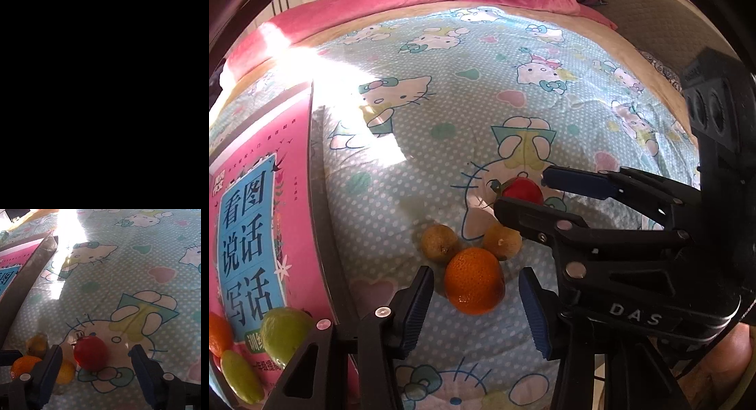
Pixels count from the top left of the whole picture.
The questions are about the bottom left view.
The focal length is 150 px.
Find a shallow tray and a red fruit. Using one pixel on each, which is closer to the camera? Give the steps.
Shallow tray: at (19, 294), depth ~ 20.4 cm
Red fruit: at (90, 353), depth ~ 11.9 cm
Depths: 11.9 < 20.4
Closer: red fruit
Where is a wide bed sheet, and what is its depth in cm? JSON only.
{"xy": [184, 275], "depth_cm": 15.7}
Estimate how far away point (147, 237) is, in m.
0.225
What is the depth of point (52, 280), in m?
0.217
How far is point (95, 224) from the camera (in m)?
0.308
